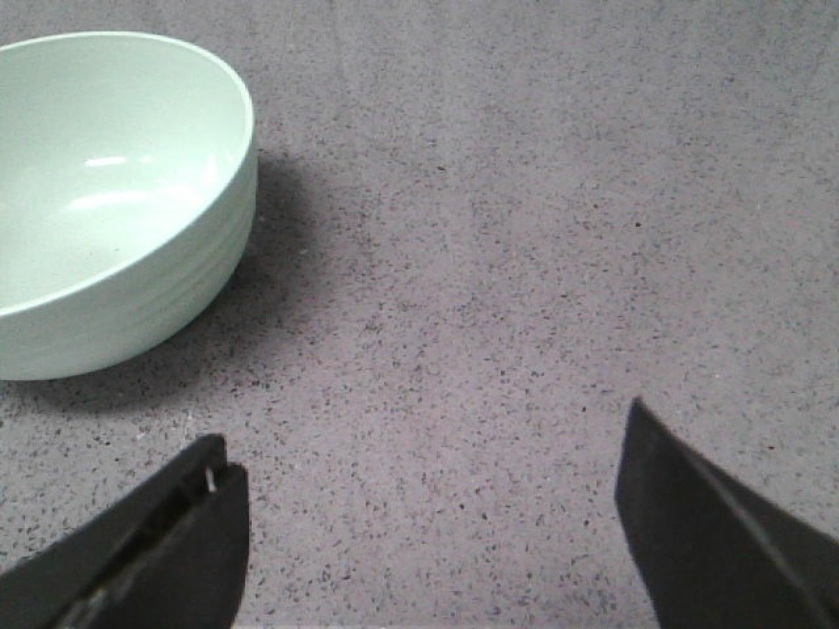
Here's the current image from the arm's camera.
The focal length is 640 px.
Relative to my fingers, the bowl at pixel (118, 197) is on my left.
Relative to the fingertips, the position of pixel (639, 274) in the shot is higher.
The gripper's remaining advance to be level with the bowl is 28 centimetres.
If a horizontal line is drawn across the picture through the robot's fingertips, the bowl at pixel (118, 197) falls above it.
